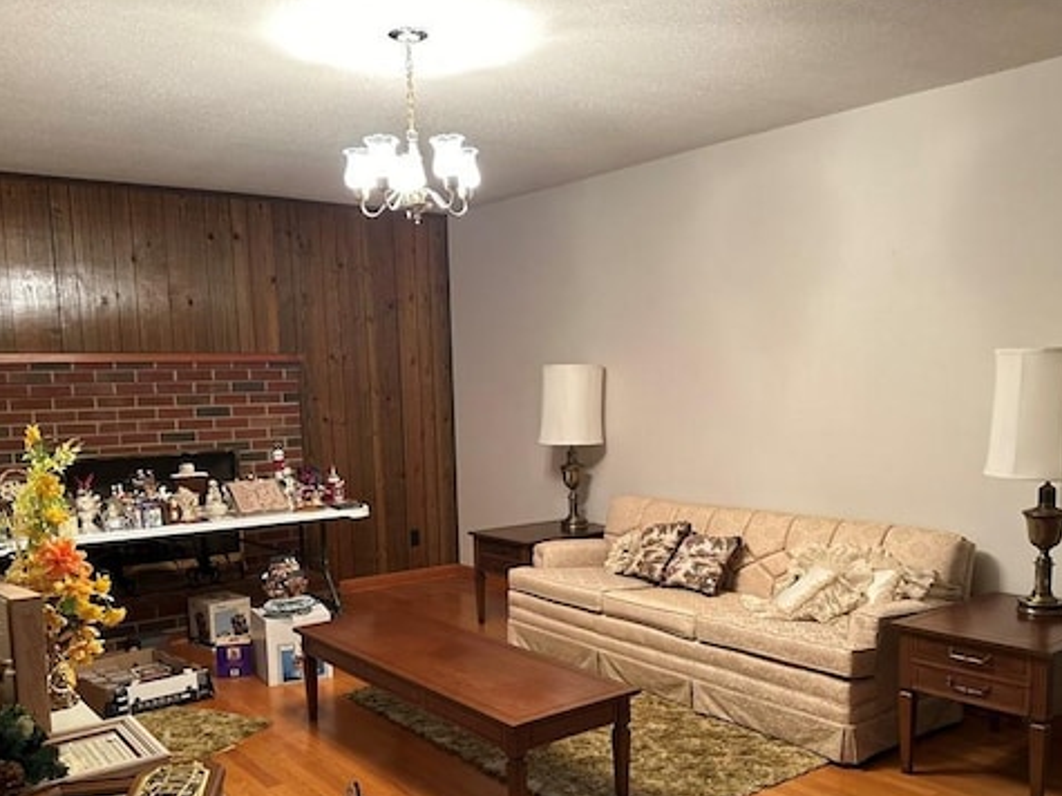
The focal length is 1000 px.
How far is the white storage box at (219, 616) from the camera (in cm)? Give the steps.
Edges: (188, 617), (251, 617)
Physical span ≈ 31.2 cm
Span in the image = 251 - 188 = 63 px
Depth = focal length × physical span / span in the image = 1000 × 31.2 / 63 = 495.2 cm
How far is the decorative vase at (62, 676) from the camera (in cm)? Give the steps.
Edges: (56, 642), (67, 709)
Physical span ≈ 13.2 cm
Span in the image = √((67 - 56)² + (709 - 642)²) = 68 px
Depth = focal length × physical span / span in the image = 1000 × 13.2 / 68 = 194.1 cm
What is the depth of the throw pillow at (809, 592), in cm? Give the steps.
Edges: (778, 613), (829, 567)
Physical span ≈ 26.7 cm
Span in the image = √((829 - 778)² + (613 - 567)²) = 69 px
Depth = focal length × physical span / span in the image = 1000 × 26.7 / 69 = 387.0 cm
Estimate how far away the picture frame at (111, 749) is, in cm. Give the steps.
Edges: (61, 779), (168, 750)
Physical span ≈ 17.8 cm
Span in the image = √((168 - 61)² + (779 - 750)²) = 111 px
Depth = focal length × physical span / span in the image = 1000 × 17.8 / 111 = 160.4 cm
